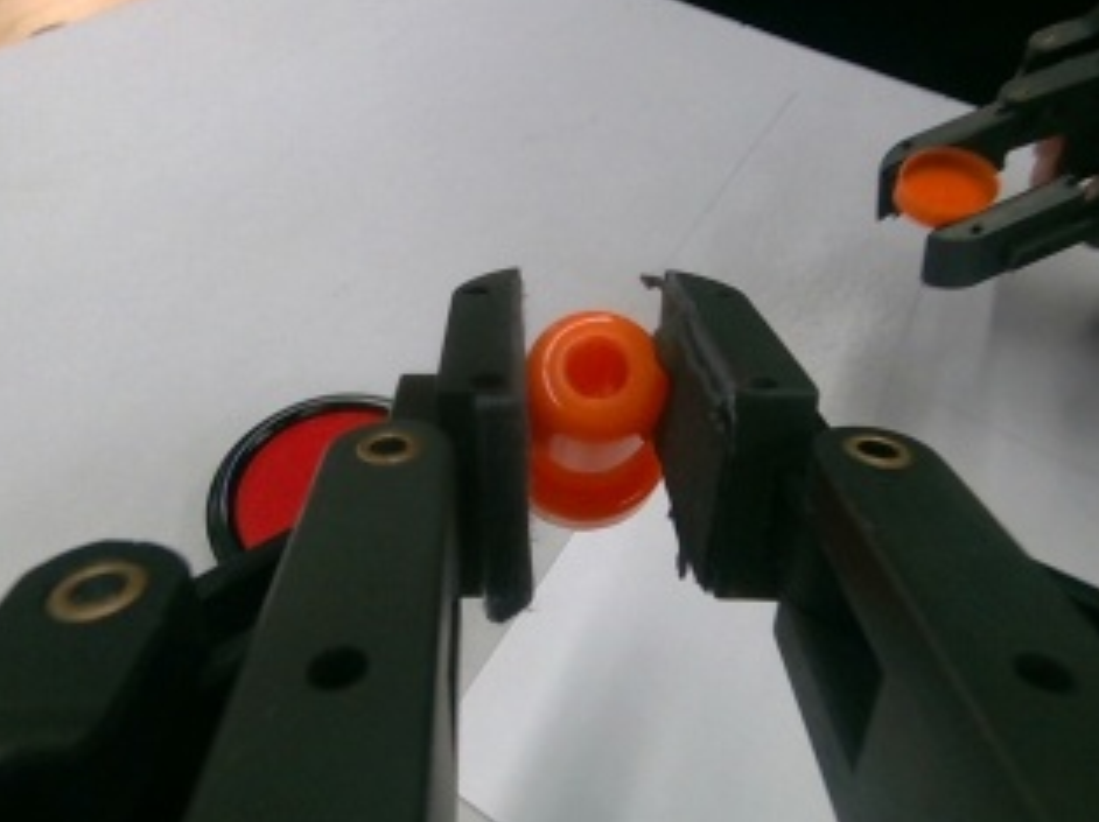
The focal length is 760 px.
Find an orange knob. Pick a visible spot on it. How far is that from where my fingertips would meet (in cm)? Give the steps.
Where the fingertips would meet: pixel (572, 376), depth ≈ 10.8 cm
Orange knob: pixel (596, 383), depth ≈ 10.6 cm
Ahead = object depth − fingertip depth = 10.6 − 10.8 = -0.2 cm
Right of the fingertips ≈ 0.3 cm
Down from the fingertips ≈ 0.1 cm
Distance = √(ahead² + right² + down²) = √((-0.2)² + 0.3² + 0.1²) = 0.4 cm
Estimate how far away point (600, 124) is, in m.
0.35
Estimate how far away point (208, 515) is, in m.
0.18
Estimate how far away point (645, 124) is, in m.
0.36
